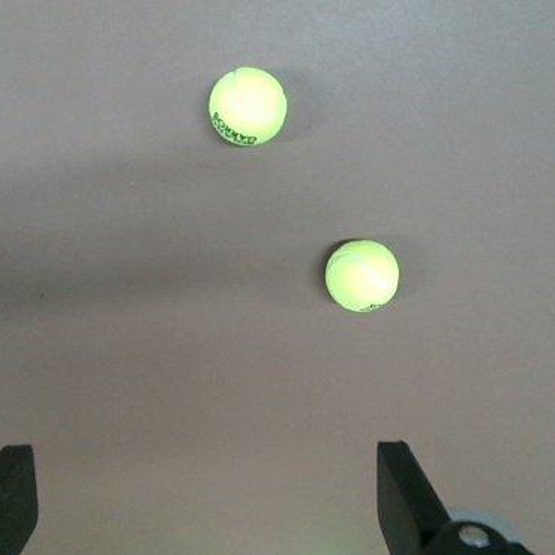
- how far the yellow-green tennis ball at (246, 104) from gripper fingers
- roughly 36.7 centimeters
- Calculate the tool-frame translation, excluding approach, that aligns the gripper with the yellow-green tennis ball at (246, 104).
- right 1.5 centimeters and up 13.7 centimeters
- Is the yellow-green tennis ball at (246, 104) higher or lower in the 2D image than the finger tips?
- higher
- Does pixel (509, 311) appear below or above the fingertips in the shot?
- above
